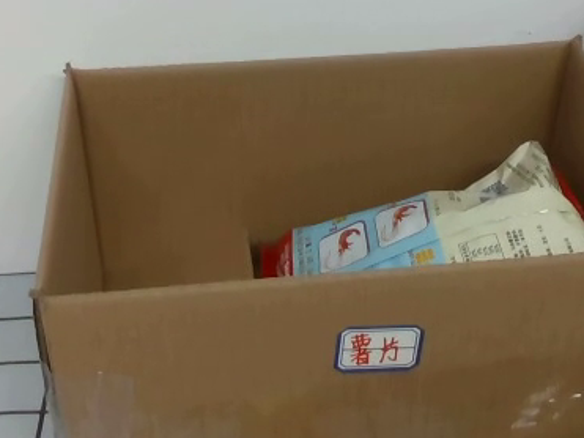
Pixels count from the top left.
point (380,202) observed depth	62.3 cm
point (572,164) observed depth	57.8 cm
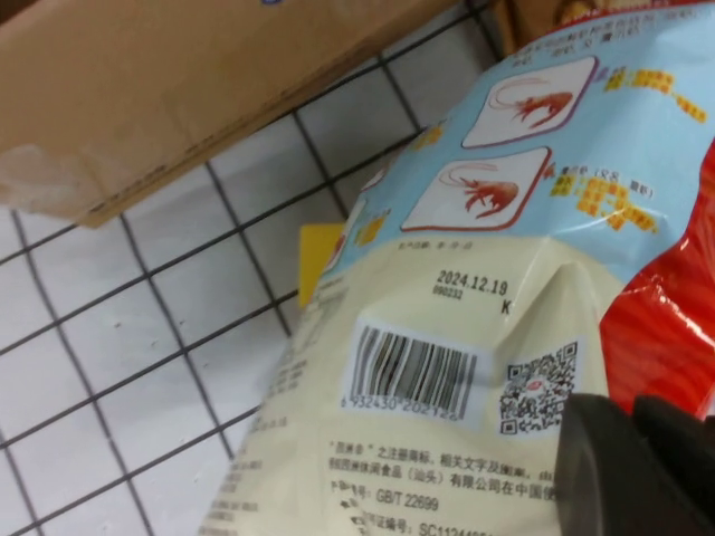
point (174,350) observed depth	32.3 cm
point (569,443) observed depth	10.8 cm
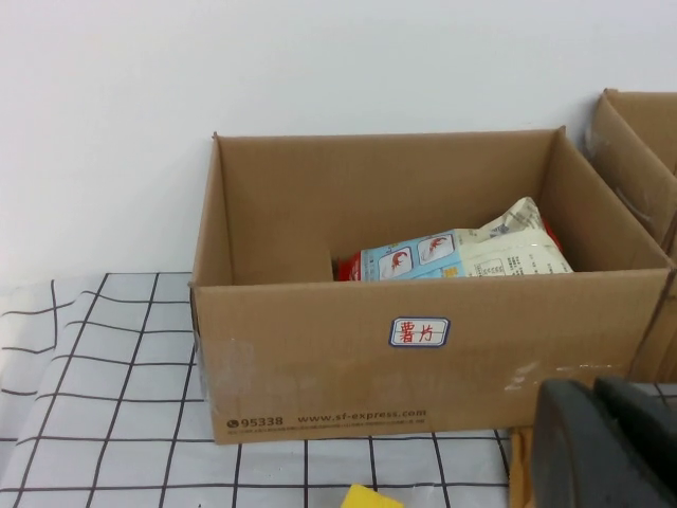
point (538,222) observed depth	51.6 cm
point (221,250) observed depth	52.8 cm
